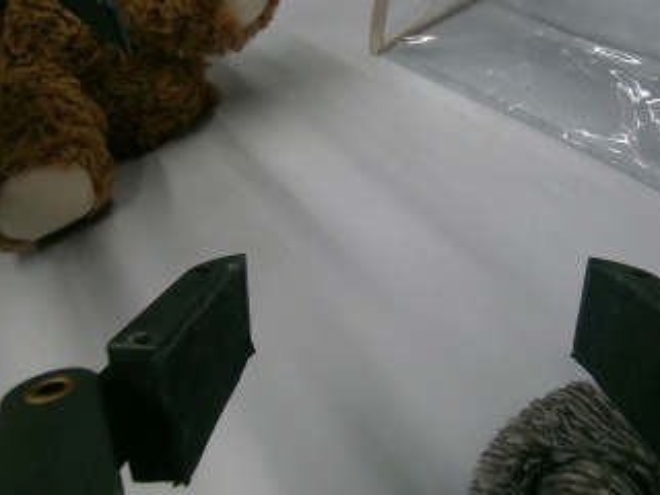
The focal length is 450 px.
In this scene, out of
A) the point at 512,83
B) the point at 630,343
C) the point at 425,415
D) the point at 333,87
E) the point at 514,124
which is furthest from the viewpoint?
the point at 333,87

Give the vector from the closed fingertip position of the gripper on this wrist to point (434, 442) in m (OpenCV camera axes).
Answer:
(0.017, 0.060, 0.038)

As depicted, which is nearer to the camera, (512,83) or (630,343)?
(630,343)

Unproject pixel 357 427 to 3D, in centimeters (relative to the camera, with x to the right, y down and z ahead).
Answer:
(1.0, 6.4, 15.9)

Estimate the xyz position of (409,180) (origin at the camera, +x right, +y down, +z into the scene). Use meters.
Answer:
(0.043, -0.036, 0.240)

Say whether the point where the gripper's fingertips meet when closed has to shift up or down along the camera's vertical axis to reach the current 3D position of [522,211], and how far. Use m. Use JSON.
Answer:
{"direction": "up", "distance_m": 0.024}

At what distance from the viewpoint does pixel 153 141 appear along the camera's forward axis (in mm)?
314

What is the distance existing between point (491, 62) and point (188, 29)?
196mm

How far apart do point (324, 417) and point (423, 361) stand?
42 millimetres

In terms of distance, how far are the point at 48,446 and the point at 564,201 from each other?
0.214 m

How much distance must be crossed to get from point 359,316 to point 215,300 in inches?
4.54

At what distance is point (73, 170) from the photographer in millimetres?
246

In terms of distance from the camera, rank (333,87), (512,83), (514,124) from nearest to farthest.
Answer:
(514,124), (512,83), (333,87)

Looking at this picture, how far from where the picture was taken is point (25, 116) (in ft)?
0.778

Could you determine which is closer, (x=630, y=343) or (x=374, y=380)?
(x=630, y=343)

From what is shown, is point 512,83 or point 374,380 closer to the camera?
point 374,380

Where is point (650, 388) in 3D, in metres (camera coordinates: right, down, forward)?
(0.055, 0.024, 0.072)

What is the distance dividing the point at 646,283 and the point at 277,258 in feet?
0.554

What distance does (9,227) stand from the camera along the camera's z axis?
243mm

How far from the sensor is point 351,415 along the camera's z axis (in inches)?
6.41

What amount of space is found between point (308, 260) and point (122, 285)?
0.319ft

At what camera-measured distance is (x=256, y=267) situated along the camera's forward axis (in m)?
0.224

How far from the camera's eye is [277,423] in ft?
0.551

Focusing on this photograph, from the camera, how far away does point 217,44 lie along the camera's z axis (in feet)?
0.914

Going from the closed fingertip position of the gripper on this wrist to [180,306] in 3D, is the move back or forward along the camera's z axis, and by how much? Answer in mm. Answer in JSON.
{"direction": "back", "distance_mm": 35}

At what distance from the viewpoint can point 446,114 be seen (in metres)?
0.272

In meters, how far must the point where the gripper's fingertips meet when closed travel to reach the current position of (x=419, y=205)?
0.121
